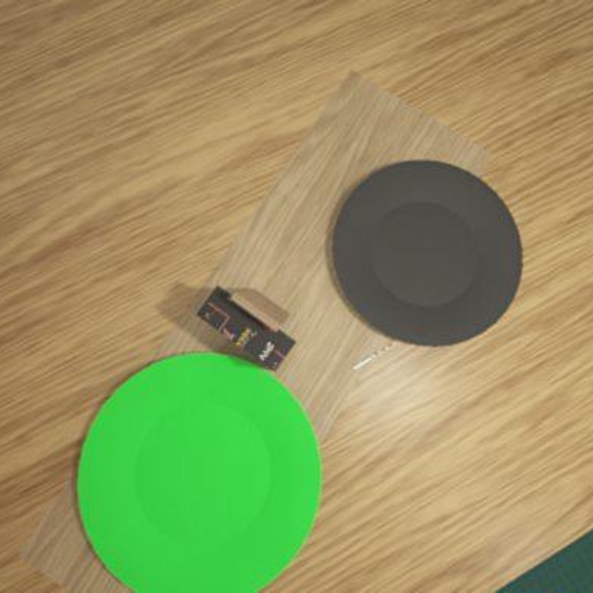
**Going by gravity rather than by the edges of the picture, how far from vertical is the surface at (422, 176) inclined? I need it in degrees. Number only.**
78

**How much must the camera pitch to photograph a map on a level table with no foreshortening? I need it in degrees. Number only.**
10

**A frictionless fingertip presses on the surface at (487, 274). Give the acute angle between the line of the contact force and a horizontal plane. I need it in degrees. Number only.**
72

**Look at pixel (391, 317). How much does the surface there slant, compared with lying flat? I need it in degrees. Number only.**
12

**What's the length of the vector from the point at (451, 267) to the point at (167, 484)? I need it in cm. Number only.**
41.3

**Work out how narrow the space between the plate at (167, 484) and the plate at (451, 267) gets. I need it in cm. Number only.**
11.8

